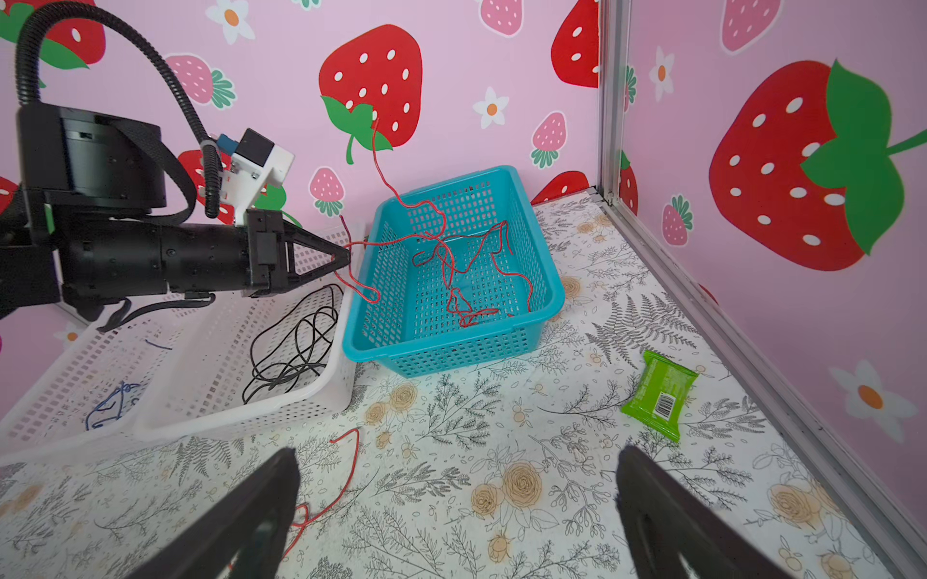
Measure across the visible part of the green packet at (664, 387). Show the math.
Actual size ≈ 7.4 cm
Endpoints: (649, 426), (675, 363)
Size in pixels = √((675 - 649)² + (426 - 363)²) = 68 px
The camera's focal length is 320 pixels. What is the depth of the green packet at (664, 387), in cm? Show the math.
Distance = focal length · actual size / size in pixels = 320 · 7.4 / 68 = 34.8 cm
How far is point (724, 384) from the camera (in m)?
0.347
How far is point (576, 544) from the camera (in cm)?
28.9
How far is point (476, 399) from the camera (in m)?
0.408
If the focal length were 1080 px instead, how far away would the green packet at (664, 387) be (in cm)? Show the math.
Distance = focal length · actual size / size in pixels = 1080 · 7.4 / 68 = 117.5 cm
